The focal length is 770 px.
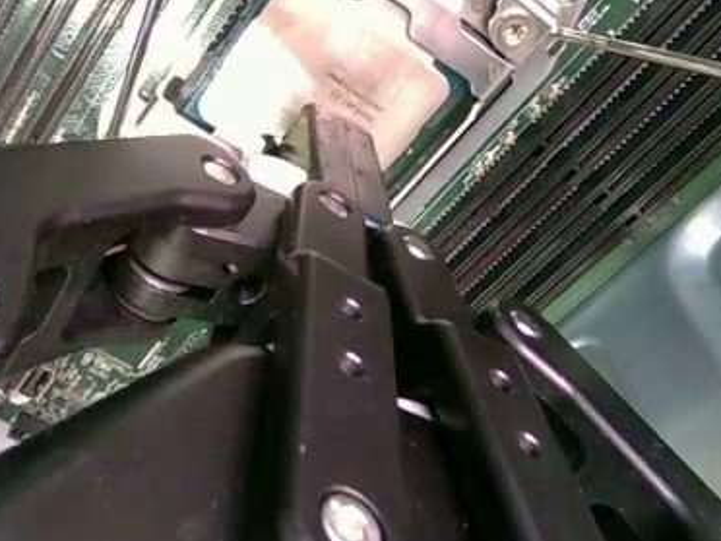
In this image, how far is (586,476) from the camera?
109 mm

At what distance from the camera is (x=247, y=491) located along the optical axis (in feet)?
0.234

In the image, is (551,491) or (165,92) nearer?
(551,491)

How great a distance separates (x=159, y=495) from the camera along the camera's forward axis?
6.6cm

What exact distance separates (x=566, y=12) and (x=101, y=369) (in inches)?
5.98

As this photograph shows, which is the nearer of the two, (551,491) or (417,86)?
(551,491)

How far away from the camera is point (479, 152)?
0.589 ft

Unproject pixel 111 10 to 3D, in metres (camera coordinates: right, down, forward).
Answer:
(-0.052, -0.055, 0.153)

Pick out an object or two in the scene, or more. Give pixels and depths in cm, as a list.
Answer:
- cpu (328, 68): 15.9 cm

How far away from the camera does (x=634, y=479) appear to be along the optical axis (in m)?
0.105

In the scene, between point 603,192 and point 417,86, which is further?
point 603,192

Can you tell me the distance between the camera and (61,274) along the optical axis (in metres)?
0.091

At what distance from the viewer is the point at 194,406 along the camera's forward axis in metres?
0.077

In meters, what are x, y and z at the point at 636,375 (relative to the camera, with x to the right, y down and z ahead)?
(0.062, 0.023, 0.186)

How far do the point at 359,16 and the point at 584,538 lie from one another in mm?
109

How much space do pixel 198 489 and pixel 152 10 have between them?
0.382ft

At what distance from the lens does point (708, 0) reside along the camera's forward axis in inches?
6.42

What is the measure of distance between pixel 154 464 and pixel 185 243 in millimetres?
42
